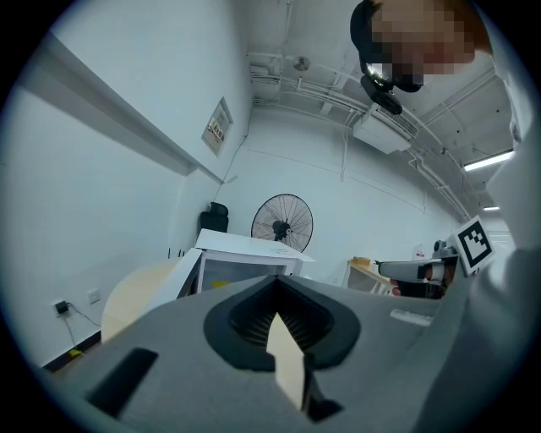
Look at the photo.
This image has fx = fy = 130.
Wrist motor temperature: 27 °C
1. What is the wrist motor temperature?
The wrist motor temperature is 27 °C.
2. Which has more distance from the camera: point 215,211 or point 279,108?
point 279,108
3. Depth of the spot located at 244,262 from the viewer (m)?
0.37
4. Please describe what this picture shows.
A fisheye view from a gripper shows a white-walled room with a large fan, a white box-like object, exposed ceiling pipes, a black-and-white square marker, and part of a person at the top right whose face is blurred out.
5. which is deeper point 196,199 or point 282,129
point 282,129
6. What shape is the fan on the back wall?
The fan is round.
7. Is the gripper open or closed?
The gripper looks closed, though the view doesn't make it completely certain.
8. Estimate depth: point 317,166. [m]
1.91
